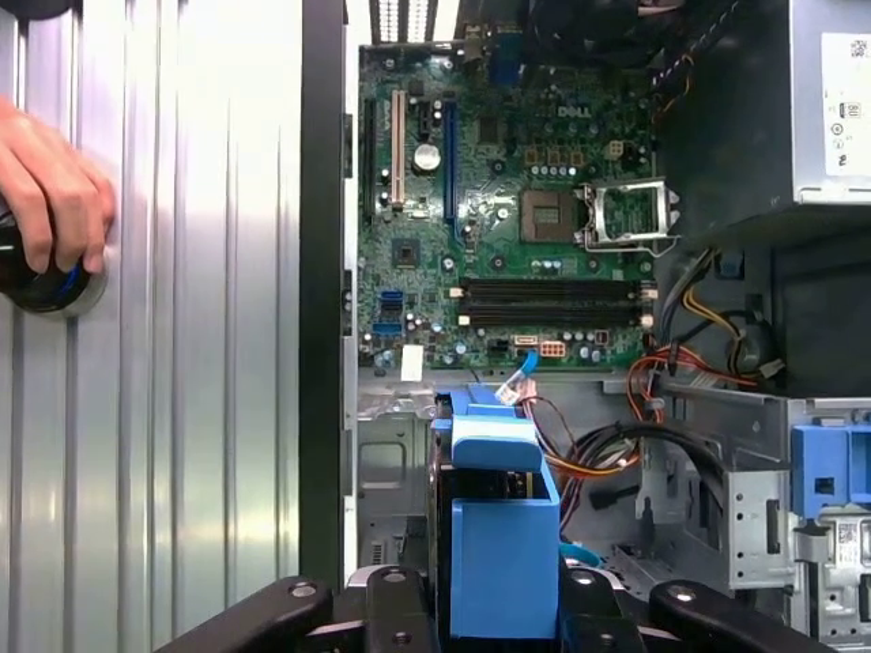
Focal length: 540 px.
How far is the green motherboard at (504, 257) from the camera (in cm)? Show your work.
Physical size ≈ 22.2 cm
Edges: (503, 367), (507, 85)
Apparent size = √((507 - 503)² + (367 - 85)²) = 282 px
Distance = focal length · physical size / apparent size = 540 · 22.2 / 282 = 42.5 cm
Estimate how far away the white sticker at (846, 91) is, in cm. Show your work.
Physical size ≈ 7.7 cm
Edges: (846, 34), (846, 174)
Apparent size = 174 - 34 = 140 px
Distance = focal length · physical size / apparent size = 540 · 7.7 / 140 = 29.7 cm
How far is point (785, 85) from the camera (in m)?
0.29
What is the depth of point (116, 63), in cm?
42.2
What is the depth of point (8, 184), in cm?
33.6
